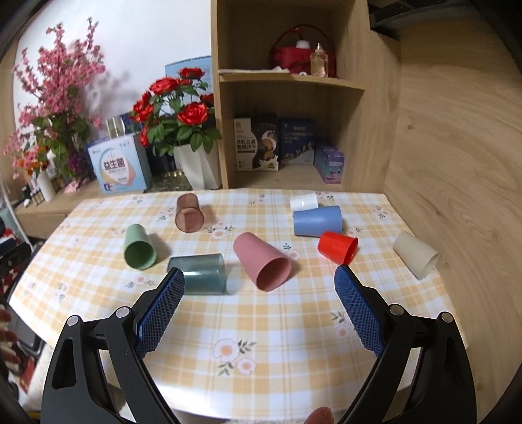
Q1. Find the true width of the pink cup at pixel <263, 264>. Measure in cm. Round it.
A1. 6 cm

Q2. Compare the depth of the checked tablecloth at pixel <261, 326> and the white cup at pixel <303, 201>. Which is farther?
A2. the white cup

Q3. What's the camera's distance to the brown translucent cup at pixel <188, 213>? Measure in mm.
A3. 446 mm

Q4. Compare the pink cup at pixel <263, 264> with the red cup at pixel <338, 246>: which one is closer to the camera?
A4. the pink cup

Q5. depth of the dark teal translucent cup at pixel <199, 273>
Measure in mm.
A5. 300 mm

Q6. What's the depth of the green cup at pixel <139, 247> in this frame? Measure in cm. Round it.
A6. 39 cm

